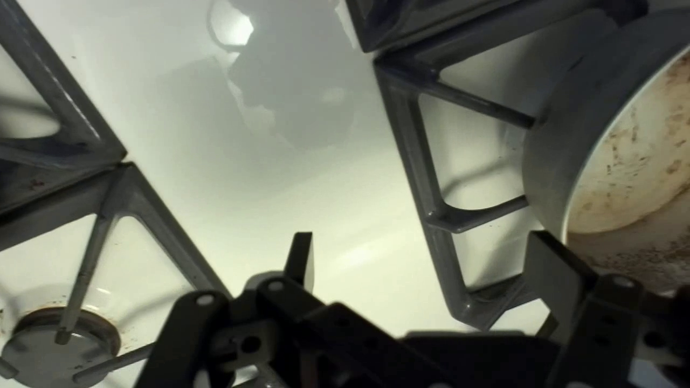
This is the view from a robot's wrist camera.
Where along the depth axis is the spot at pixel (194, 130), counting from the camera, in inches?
Around 8.7 in
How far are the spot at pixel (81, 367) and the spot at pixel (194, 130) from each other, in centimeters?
Around 20.4 cm
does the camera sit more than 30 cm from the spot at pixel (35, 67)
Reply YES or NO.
NO
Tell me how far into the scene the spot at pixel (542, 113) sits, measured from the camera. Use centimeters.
Around 21.4 cm
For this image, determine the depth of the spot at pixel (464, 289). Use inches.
Around 12.5 in
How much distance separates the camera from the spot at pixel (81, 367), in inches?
Around 11.3 in
